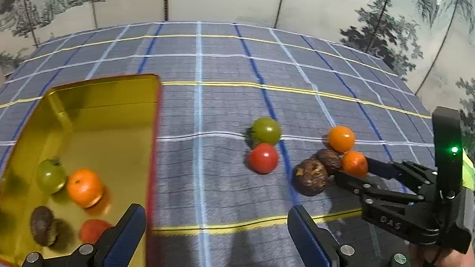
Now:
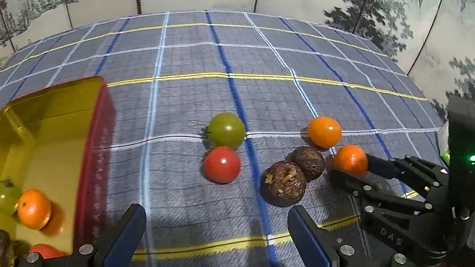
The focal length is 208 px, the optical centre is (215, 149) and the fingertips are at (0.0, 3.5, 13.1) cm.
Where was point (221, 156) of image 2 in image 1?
[264, 151]
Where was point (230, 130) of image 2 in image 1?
[270, 131]
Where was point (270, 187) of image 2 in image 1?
[300, 178]
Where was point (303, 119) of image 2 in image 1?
[324, 128]
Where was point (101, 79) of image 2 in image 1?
[157, 77]
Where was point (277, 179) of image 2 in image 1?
[306, 172]
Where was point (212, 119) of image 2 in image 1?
[254, 121]
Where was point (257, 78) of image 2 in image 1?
[285, 91]
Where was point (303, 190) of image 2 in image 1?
[325, 182]
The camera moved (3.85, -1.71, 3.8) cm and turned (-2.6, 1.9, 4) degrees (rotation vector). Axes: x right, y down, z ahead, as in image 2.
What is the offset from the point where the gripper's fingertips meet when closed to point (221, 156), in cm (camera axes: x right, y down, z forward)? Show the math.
Same point in image 1: (264, 151)
Lens distortion: small
With the camera's turn undone = (264, 151) rotated by (2.6, -1.9, -4) degrees = (257, 138)
Shift in x = 257 − 221 = 36 px
Pixels from centre = 257 − 215 = 42 px
Depth = (focal length × move right − pixels from centre × move ahead) ÷ shift = (208 × 3.85 − 42 × 3.8) ÷ 36 = (800.8 − 159.6) ÷ 36 = 641.2 ÷ 36 = 17.8 cm
Right of the camera = (x − centre x) × depth ÷ focal length = (221 − 215) × 17.8 ÷ 208 = 0.5 cm
Down from the camera = (y − centre y) × depth ÷ focal length = (156 − 149) × 17.8 ÷ 208 = 0.6 cm
Offset = (right, down, depth) − fingertips = (0.5, 0.6, 17.8) − (0.0, 3.5, 13.1) = (0.5, -2.9, 4.7) cm
Between the fingers? no
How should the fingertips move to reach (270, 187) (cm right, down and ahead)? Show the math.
Same point in image 1: (300, 178)
Lens distortion: small
With the camera's turn undone = (300, 178) rotated by (2.6, -1.9, -4) degrees = (293, 162)
Shift in y = 162 − 187 = -25 px
Pixels from centre = 162 − 149 = 13 px
Depth = (focal length × move down − pixels from centre × move ahead) ÷ shift = (208 × (-1.71) − 13 × 3.8) ÷ (-25) = (-355.68 − 49.4) ÷ (-25) = -405.08 ÷ (-25) = 16.2 cm
Right of the camera = (x − centre x) × depth ÷ focal length = (270 − 215) × 16.2 ÷ 208 = 4.3 cm
Down from the camera = (y − centre y) × depth ÷ focal length = (187 − 149) × 16.2 ÷ 208 = 3.0 cm
Offset = (right, down, depth) − fingertips = (4.3, 3.0, 16.2) − (0.0, 3.5, 13.1) = (4.3, -0.5, 3.1) cm
Between the fingers? no
